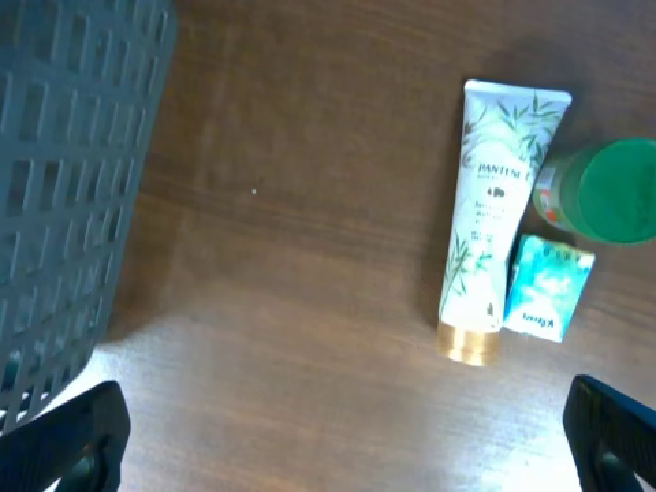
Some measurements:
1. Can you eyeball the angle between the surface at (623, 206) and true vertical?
Roughly 89 deg.
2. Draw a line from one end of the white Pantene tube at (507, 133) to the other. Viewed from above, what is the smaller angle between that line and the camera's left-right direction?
Roughly 80 deg.
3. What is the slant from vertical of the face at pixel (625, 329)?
Roughly 90 deg.
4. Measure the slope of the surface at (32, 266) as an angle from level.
Roughly 83 deg.
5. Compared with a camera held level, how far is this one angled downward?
Roughly 80 deg.
